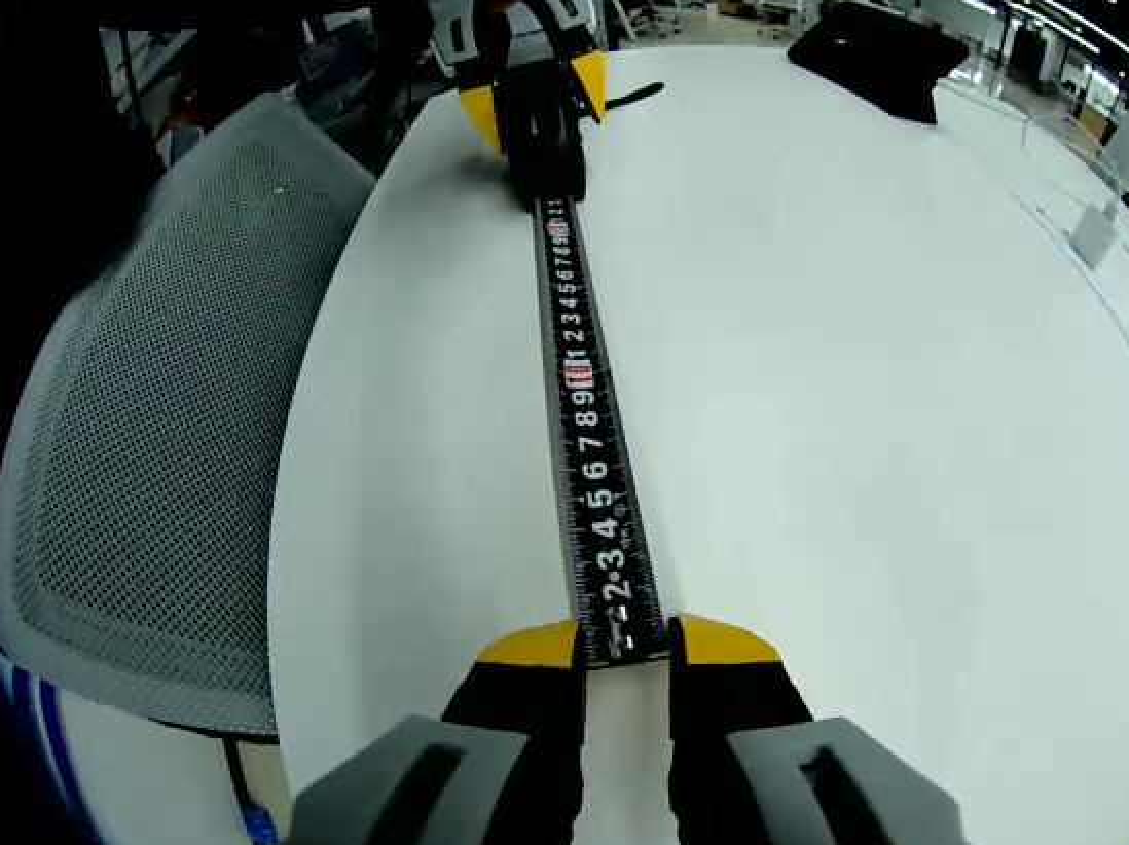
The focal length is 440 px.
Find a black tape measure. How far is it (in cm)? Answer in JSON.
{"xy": [622, 621], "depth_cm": 11.2}
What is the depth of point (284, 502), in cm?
15.1
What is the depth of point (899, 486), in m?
0.138
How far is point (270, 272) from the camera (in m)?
0.218
